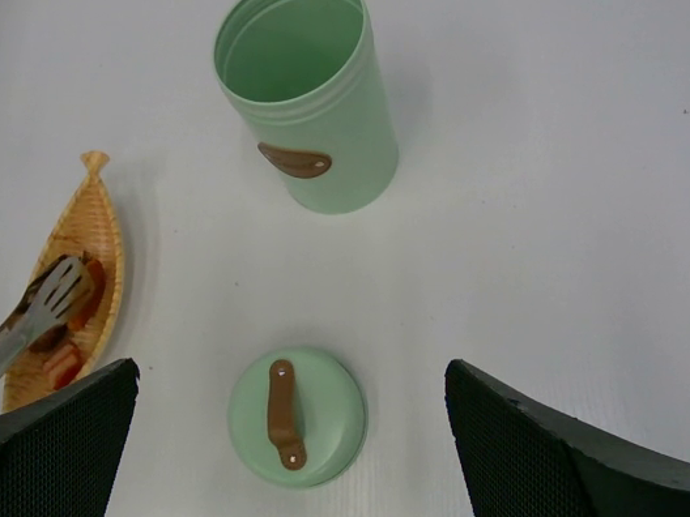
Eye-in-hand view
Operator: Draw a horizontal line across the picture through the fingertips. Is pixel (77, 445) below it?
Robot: Yes.
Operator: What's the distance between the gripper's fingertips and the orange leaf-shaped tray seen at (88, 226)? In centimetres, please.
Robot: Approximately 41.0cm.
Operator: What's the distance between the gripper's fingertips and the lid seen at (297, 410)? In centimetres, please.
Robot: Approximately 23.8cm.
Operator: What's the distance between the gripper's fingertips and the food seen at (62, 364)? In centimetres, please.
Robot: Approximately 37.8cm.
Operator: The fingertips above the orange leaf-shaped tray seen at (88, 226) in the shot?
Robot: No.
